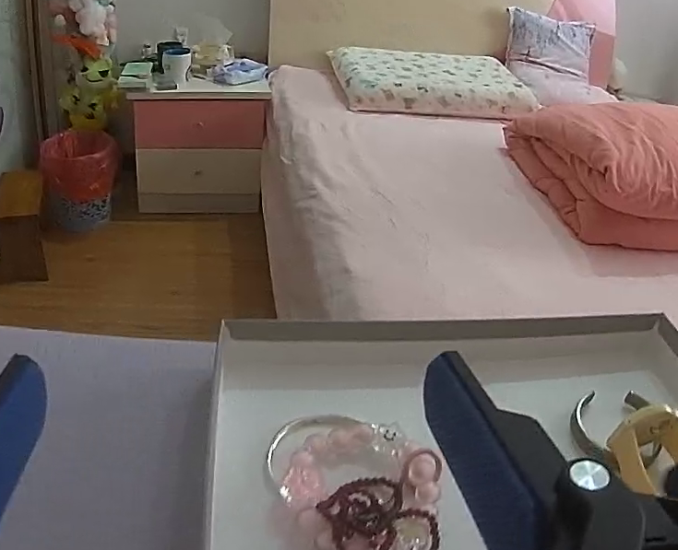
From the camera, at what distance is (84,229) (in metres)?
1.724

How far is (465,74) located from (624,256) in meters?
0.941

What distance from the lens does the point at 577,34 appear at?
2.006m

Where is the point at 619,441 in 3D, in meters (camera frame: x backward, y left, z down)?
(-0.289, -0.164, 0.097)

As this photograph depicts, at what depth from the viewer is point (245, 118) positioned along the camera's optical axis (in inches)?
69.62

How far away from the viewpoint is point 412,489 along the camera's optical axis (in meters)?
0.270

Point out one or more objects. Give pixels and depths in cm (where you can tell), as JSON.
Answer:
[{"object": "nightstand", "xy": [196, 140], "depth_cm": 177.8}, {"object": "pink bed", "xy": [422, 185], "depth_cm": 130.5}, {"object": "red necklace", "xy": [374, 524]}]

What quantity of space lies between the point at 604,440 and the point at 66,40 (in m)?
1.930

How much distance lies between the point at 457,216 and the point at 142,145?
1.099 m

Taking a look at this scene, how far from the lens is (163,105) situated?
169.4 centimetres

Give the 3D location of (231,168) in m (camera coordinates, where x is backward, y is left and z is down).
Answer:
(-1.854, 0.356, -0.358)

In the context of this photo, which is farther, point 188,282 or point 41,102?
point 41,102

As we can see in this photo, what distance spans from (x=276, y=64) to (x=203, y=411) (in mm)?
1841

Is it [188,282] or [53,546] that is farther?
[188,282]

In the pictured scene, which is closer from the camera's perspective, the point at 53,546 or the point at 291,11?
the point at 53,546

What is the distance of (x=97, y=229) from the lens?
1761mm

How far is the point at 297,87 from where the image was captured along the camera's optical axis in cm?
178.0

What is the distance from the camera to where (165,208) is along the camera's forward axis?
1892 millimetres
